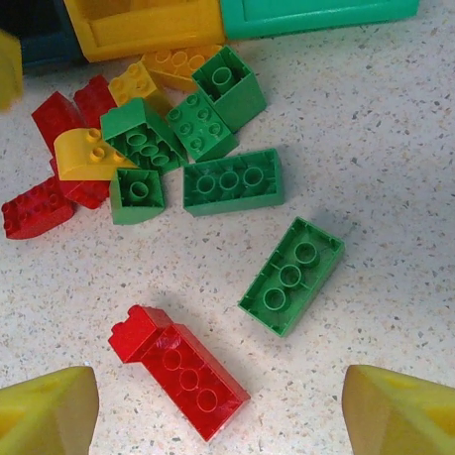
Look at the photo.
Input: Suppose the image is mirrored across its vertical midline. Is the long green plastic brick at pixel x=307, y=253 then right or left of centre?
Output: Left.
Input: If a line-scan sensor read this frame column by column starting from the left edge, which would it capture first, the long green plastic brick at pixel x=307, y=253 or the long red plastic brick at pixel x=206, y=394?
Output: The long red plastic brick.
